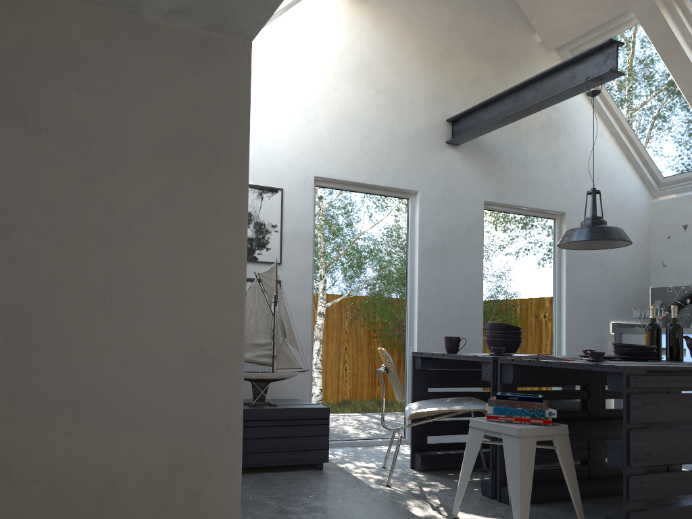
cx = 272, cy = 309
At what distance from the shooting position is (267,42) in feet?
14.8

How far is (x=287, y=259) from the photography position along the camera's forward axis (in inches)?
178

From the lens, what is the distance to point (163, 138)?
237cm

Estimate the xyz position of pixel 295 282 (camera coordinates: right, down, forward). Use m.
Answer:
(0.18, -0.21, 4.54)

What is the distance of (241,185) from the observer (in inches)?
97.9

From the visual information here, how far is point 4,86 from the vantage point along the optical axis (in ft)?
7.06

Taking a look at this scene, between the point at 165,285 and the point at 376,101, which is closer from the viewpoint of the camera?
the point at 165,285

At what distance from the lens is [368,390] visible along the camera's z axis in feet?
15.9

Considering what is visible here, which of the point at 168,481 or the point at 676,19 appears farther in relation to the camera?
the point at 676,19

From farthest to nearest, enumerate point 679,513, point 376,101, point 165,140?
point 376,101
point 679,513
point 165,140

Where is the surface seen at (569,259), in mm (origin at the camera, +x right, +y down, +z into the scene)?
(2822, -476, 5618)

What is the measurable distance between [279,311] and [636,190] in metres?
4.34

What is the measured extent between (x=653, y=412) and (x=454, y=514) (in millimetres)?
1015

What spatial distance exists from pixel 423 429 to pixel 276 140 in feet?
7.78

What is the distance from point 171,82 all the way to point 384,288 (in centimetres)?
298

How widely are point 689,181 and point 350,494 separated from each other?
4949 mm

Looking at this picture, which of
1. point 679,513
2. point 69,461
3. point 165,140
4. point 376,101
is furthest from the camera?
point 376,101

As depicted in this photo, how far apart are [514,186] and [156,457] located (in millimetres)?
4420

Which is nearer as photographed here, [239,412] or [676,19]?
[239,412]

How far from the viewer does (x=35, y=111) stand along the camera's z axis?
86.3 inches

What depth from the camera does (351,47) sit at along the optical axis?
479cm

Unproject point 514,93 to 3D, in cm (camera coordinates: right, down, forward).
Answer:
(185, -164, 447)

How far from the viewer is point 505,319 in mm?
5399
